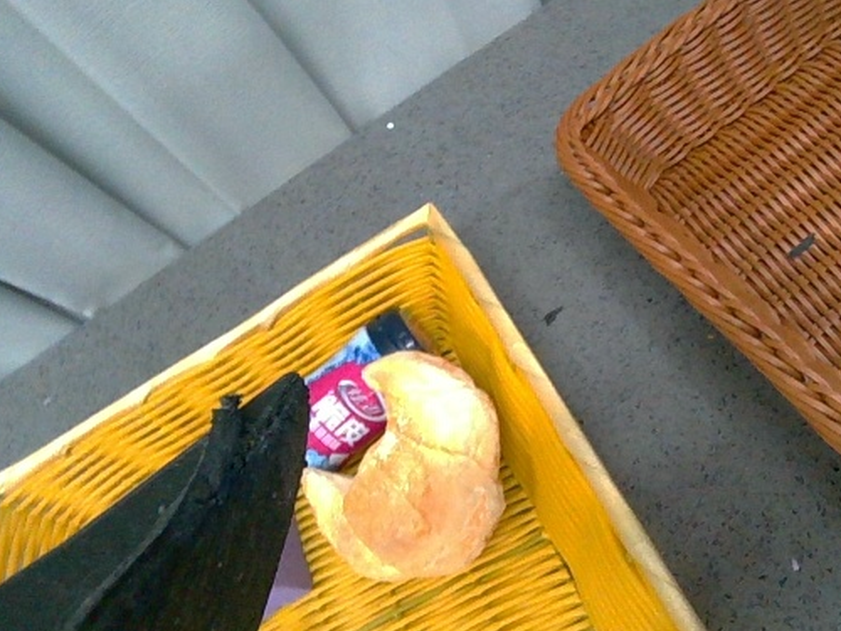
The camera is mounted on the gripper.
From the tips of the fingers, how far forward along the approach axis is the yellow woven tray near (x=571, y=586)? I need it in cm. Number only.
9.7
